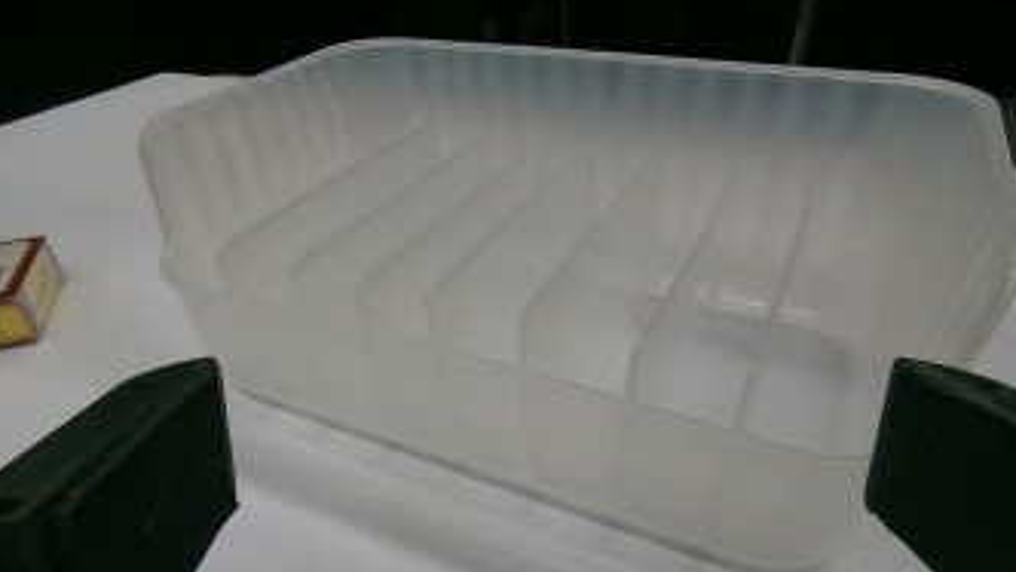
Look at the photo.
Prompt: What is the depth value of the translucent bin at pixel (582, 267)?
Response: Maybe 19.7cm.

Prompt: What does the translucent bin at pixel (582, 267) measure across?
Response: roughly 21.7cm

